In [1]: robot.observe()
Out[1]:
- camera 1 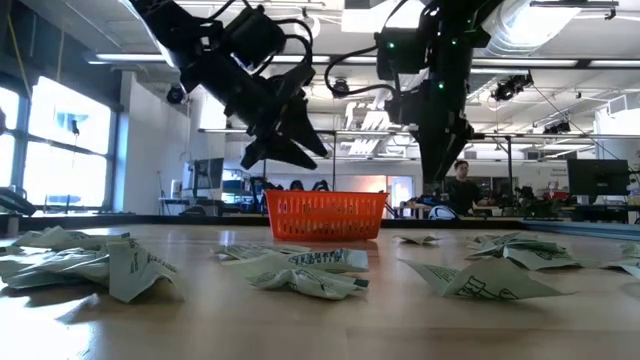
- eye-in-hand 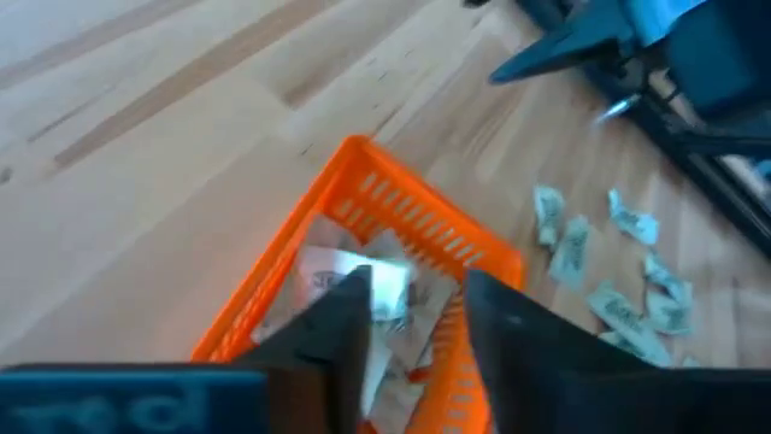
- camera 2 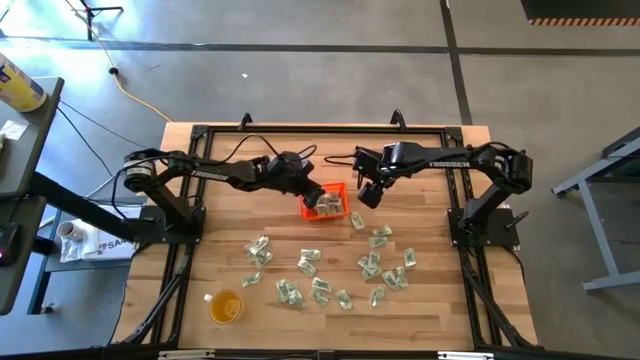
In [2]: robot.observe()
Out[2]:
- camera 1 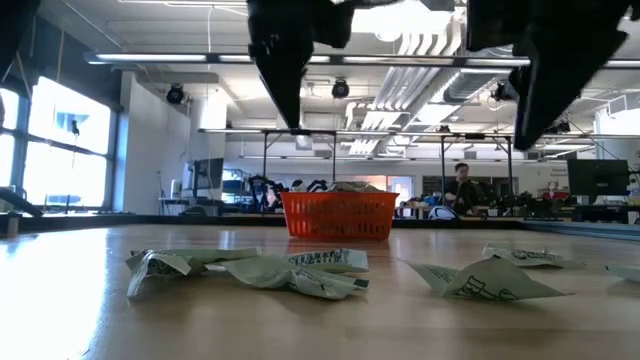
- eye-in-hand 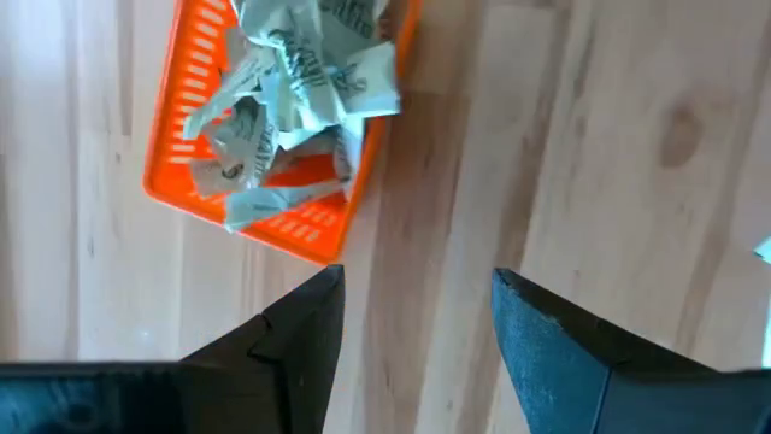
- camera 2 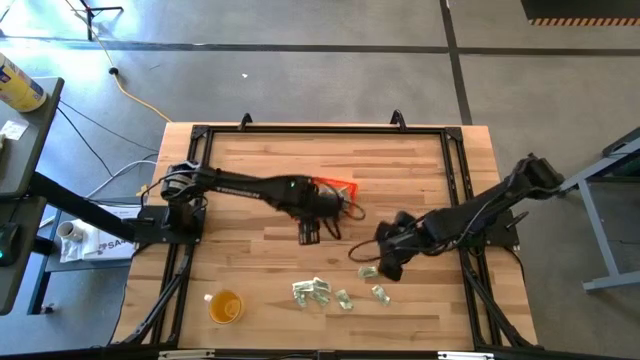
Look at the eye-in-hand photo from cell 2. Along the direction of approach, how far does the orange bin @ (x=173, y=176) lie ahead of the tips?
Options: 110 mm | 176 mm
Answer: 110 mm
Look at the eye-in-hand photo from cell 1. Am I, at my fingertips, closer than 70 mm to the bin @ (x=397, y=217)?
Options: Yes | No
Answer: No
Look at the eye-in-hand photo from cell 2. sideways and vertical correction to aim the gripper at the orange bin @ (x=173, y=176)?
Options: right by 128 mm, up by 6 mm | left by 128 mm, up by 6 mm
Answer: left by 128 mm, up by 6 mm
